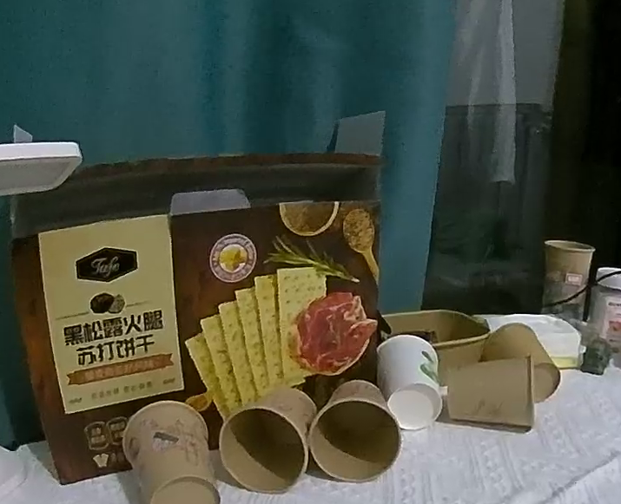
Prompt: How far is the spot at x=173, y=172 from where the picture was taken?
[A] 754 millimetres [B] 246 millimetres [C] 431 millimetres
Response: C

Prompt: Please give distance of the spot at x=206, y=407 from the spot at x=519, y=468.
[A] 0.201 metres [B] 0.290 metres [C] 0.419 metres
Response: B

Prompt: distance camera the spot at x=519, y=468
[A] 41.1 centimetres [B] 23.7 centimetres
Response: A

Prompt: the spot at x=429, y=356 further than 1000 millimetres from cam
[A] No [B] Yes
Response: A

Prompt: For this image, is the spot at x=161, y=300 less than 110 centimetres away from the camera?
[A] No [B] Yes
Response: B

